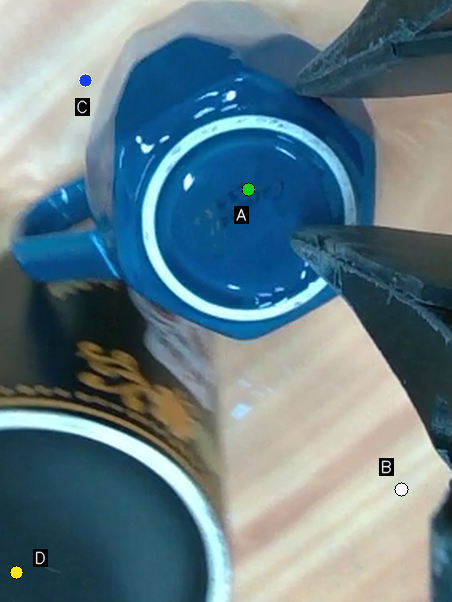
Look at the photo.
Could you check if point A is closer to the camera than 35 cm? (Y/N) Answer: Y.
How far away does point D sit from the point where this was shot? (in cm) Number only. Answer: 19.1
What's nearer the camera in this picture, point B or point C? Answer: point C
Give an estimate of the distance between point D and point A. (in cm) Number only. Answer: 11.6
